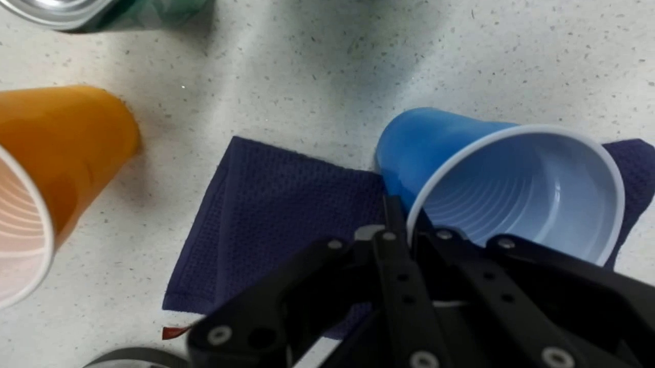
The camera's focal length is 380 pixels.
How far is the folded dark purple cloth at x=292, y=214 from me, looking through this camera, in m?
The depth is 0.256 metres.
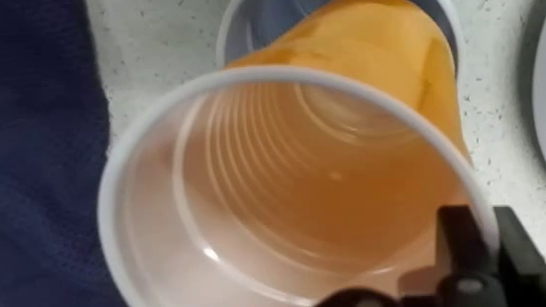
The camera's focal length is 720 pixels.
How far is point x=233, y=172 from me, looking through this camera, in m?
The depth is 0.222 metres.
